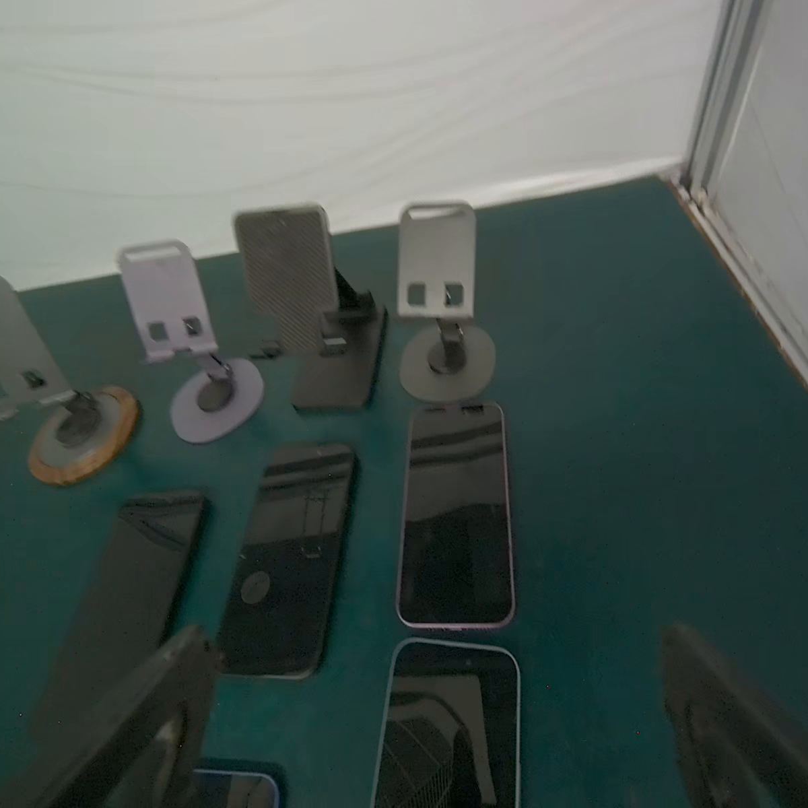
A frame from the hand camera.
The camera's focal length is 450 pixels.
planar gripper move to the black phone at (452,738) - Right: 1.8 cm and down: 16.9 cm.
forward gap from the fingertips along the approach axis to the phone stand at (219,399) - 30.5 cm.
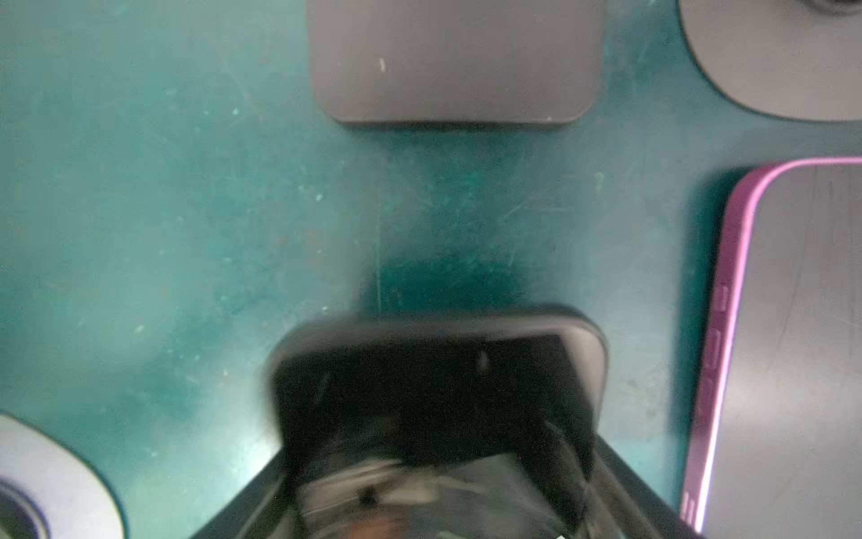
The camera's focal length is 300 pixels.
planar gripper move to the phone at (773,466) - Right: 10.9 cm and down: 0.9 cm.
